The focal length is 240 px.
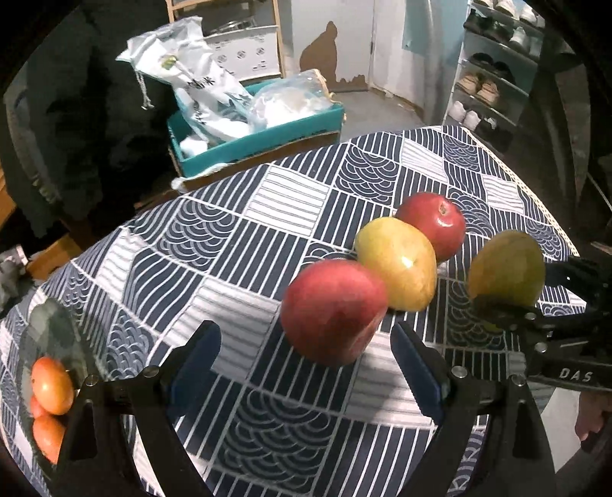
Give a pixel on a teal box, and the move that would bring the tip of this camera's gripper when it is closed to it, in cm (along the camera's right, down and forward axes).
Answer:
[253, 142], offset (-9.1, -24.0, 24.3)

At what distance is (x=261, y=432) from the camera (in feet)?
0.428

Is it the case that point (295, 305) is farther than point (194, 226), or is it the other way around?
point (194, 226)

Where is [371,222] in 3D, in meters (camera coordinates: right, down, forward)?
(0.054, -0.028, 0.181)

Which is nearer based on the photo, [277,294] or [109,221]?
[277,294]

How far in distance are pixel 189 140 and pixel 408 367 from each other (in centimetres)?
54.0

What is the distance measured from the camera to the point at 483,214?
0.823 ft

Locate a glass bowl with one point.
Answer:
[50,325]

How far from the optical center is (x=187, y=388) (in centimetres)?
7.1

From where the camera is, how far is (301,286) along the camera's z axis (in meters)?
0.134

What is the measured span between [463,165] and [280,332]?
0.367 meters

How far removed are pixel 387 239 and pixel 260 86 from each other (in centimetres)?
60.0

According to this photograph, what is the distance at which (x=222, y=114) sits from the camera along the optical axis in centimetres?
39.2

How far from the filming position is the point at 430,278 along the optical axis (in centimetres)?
15.4

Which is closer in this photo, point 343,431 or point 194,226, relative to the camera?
point 343,431

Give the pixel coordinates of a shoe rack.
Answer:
(490, 88)

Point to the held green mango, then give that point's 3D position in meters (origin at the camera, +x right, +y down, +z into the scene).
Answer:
[505,268], at (0.127, 0.007, 0.107)

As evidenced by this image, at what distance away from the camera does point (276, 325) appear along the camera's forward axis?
18.3cm

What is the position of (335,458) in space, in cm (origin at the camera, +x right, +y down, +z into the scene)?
(2.2, 14.4, 12.1)

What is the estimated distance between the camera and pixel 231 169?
0.390m

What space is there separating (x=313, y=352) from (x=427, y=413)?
76 millimetres
